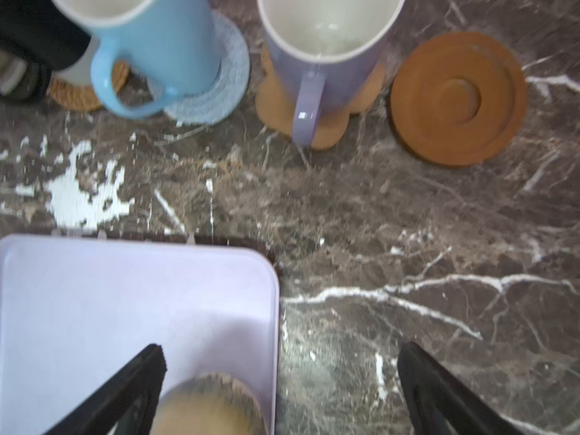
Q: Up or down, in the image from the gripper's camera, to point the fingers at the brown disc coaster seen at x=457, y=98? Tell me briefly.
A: Direction: up.
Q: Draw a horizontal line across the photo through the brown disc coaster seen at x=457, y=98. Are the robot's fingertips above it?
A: No.
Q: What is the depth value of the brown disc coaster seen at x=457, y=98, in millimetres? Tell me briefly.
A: Roughly 211 millimetres from the viewpoint.
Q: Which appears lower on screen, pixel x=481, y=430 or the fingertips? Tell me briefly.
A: Pixel x=481, y=430 is lower in the image.
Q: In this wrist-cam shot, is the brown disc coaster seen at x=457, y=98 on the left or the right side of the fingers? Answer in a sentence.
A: I'm going with right.
